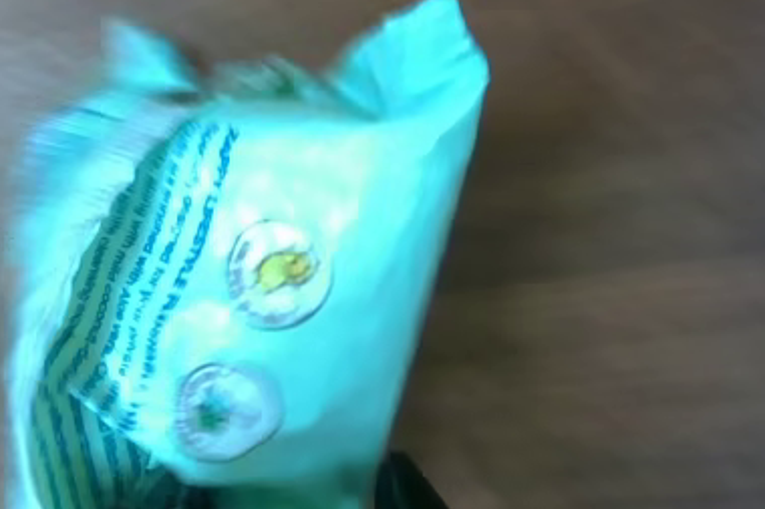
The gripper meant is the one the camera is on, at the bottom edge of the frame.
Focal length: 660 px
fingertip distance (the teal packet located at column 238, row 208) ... 4.3 centimeters
